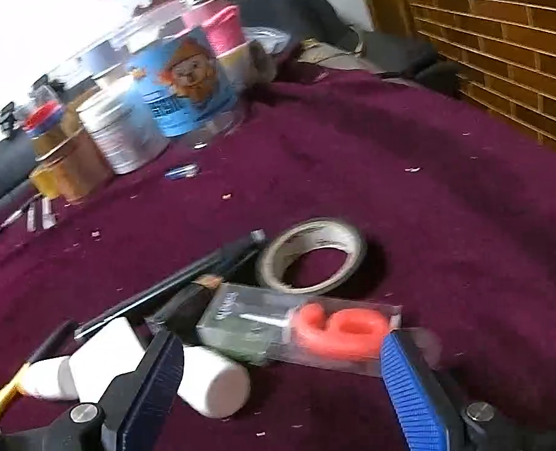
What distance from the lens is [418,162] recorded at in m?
0.248

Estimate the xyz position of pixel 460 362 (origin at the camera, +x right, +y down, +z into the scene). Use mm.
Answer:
(78, 58, 141)

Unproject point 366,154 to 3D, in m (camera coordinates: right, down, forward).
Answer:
(0.068, -0.055, 0.284)

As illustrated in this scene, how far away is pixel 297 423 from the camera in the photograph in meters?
0.149

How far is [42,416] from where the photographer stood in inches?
7.80

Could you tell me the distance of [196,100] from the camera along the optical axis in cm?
39.0

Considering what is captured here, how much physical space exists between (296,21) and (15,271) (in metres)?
1.294

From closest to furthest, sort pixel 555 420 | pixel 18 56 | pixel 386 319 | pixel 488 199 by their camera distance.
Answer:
pixel 555 420, pixel 386 319, pixel 488 199, pixel 18 56

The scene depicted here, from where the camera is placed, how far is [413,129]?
251 millimetres

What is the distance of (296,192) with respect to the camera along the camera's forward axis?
0.931 feet

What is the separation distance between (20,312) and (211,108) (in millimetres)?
300

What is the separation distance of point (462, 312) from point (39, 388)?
249mm

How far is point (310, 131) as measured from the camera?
0.337 meters

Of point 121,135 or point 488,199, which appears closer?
point 488,199

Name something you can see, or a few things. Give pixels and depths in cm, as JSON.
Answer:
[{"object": "red number", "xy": [301, 331], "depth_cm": 16.5}]

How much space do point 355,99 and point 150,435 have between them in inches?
11.74

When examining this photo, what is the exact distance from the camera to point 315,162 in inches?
11.97

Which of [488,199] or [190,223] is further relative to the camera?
[190,223]
